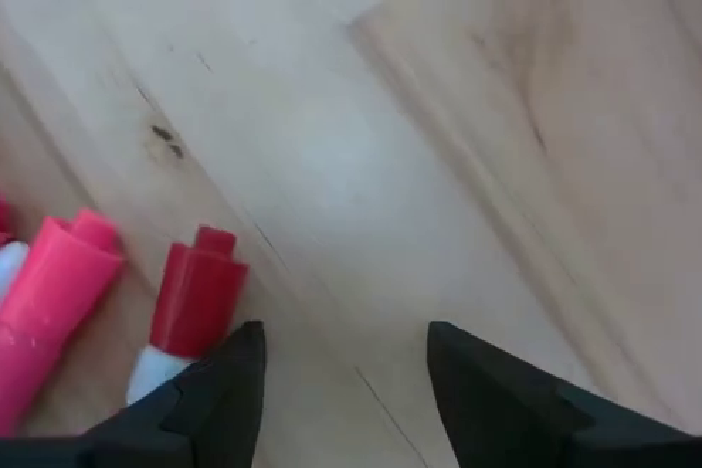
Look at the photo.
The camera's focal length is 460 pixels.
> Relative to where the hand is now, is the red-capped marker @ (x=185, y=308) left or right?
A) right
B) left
B
